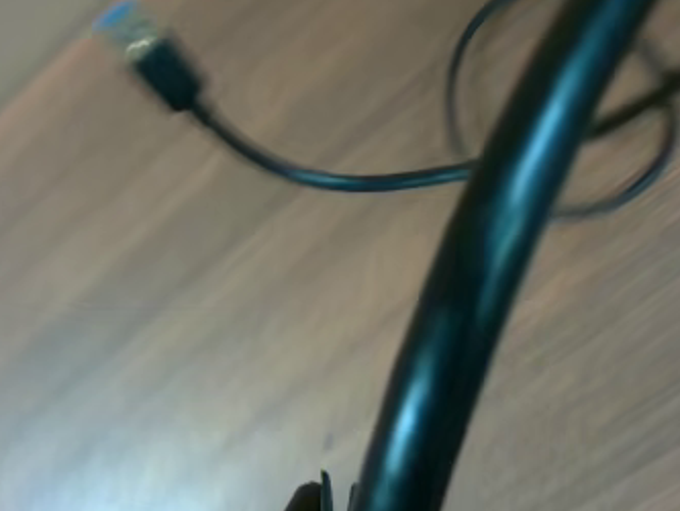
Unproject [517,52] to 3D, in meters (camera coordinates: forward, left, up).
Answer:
(0.392, -0.105, 0.120)

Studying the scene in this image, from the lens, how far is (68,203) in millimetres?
482

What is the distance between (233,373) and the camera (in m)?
0.41

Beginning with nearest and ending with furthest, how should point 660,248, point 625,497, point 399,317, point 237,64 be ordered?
point 625,497 → point 660,248 → point 399,317 → point 237,64

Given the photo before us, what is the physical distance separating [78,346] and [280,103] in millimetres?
214

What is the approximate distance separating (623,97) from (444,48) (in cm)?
11.0

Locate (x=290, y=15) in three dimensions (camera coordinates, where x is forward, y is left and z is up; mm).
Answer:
(454, 33, 163)

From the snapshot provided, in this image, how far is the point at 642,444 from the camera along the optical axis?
0.32m

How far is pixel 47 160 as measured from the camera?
49.9cm

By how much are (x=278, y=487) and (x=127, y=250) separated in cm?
19.2

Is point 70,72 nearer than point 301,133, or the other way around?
point 301,133

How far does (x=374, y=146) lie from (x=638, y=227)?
15.9cm

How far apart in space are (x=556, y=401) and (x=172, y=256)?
0.842 feet

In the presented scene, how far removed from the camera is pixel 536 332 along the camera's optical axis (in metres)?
0.35

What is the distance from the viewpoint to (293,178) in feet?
1.39

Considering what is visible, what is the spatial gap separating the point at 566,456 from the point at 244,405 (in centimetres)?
18.6

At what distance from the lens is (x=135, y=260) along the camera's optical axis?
1.480ft

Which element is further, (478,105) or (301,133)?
(301,133)

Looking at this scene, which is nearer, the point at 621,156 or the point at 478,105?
the point at 621,156

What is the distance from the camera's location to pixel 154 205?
0.46m

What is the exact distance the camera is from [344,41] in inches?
17.13

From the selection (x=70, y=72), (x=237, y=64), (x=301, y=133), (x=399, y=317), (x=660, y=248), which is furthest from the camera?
(x=70, y=72)

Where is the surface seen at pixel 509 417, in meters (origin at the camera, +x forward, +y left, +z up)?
(0.347, -0.090, -0.086)
